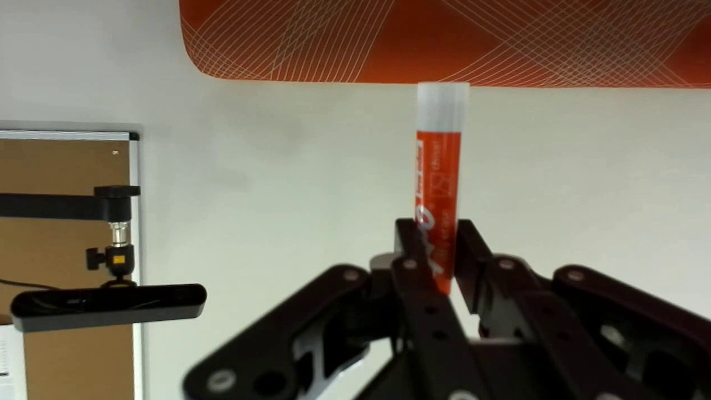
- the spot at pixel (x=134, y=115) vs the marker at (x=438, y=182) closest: The marker at (x=438, y=182)
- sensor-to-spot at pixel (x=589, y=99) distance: 110.4 cm
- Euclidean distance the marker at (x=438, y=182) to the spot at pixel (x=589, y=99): 115.7 cm
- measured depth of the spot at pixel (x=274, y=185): 107.5 cm
